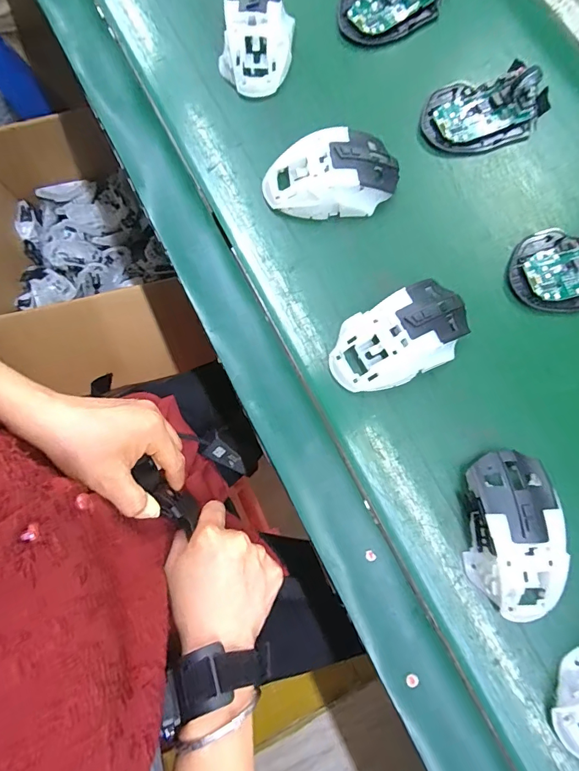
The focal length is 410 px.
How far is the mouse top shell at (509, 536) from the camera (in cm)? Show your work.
Opposite edges: (513, 449), (513, 622)
Actual size: about 12.3 cm
Size in the image = 622 - 449 = 173 px
Depth = focal length * actual size / size in the image = 410 * 12.3 / 173 = 29.2 cm
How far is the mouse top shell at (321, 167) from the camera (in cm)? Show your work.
Opposite edges: (263, 178), (399, 178)
Actual size: about 11.7 cm
Size in the image = 399 - 263 = 136 px
Depth = focal length * actual size / size in the image = 410 * 11.7 / 136 = 35.3 cm
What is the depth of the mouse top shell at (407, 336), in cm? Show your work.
Opposite edges: (330, 373), (465, 306)
Actual size: about 11.8 cm
Size in the image = sqrt((465 - 330)^2 + (373 - 306)^2) = 151 px
Depth = focal length * actual size / size in the image = 410 * 11.8 / 151 = 32.0 cm
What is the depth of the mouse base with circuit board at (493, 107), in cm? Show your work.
Opposite edges: (421, 136), (548, 87)
Actual size: about 12.5 cm
Size in the image = sqrt((548 - 421)^2 + (136 - 87)^2) = 136 px
Depth = focal length * actual size / size in the image = 410 * 12.5 / 136 = 37.7 cm
